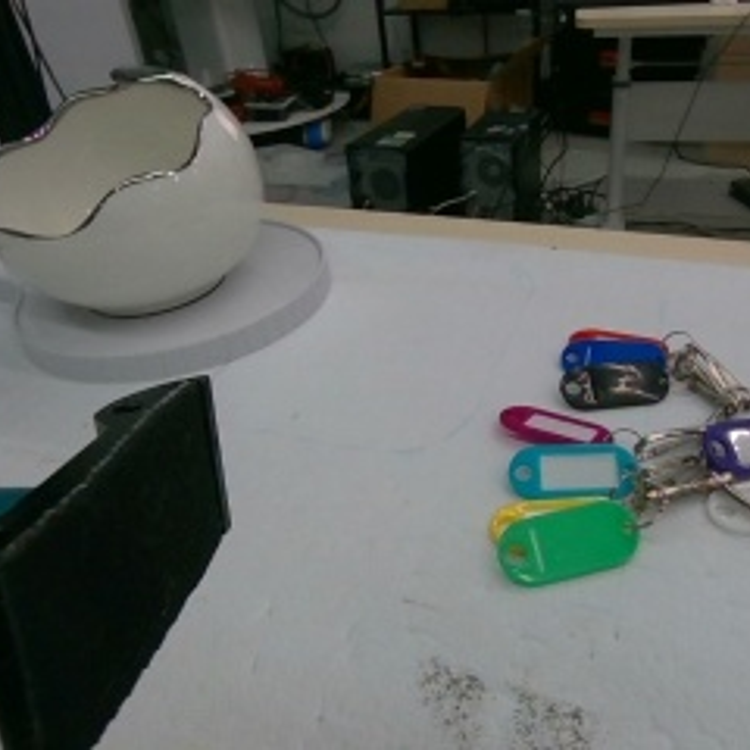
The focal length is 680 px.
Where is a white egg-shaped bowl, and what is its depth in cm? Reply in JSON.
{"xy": [120, 198], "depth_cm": 29.0}
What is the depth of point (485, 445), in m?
0.274
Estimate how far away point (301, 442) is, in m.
0.281
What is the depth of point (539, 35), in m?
2.594
